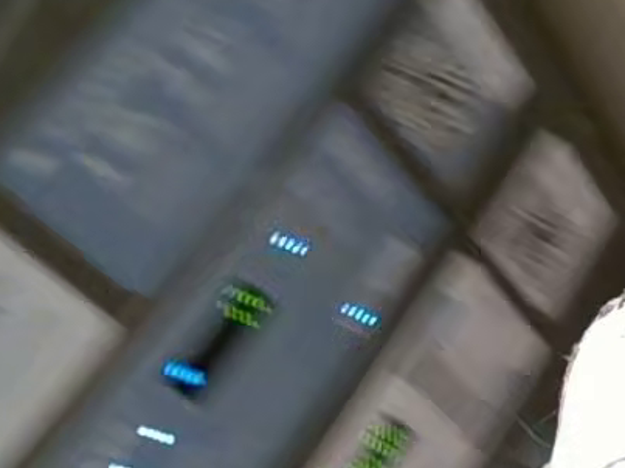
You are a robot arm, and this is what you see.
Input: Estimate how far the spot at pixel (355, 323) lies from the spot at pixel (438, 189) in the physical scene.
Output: 108mm.
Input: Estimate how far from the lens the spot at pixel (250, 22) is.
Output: 589mm.
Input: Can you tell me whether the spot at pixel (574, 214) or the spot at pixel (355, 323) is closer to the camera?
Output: The spot at pixel (355, 323).
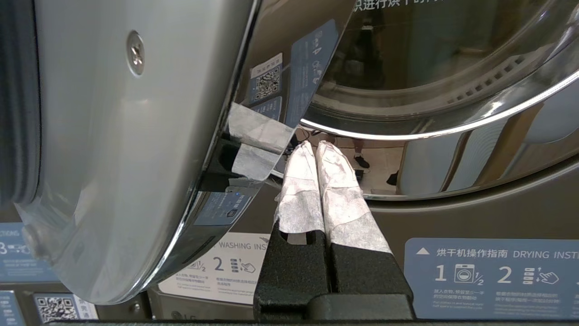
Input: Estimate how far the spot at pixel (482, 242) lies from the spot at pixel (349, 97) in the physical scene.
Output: 207mm.
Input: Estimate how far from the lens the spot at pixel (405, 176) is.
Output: 301mm.
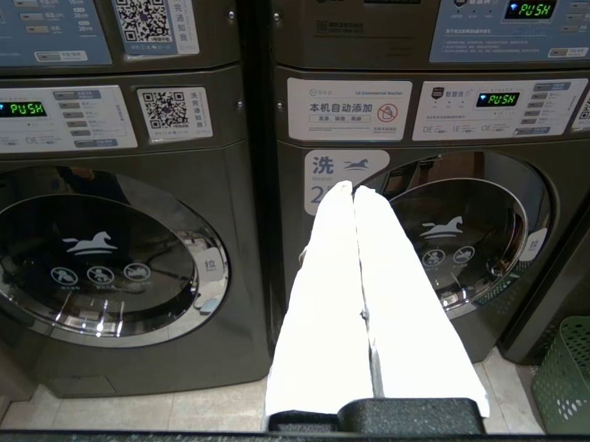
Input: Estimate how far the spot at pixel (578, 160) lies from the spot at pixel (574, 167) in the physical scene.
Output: 17mm.
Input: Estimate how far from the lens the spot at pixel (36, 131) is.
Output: 648mm.
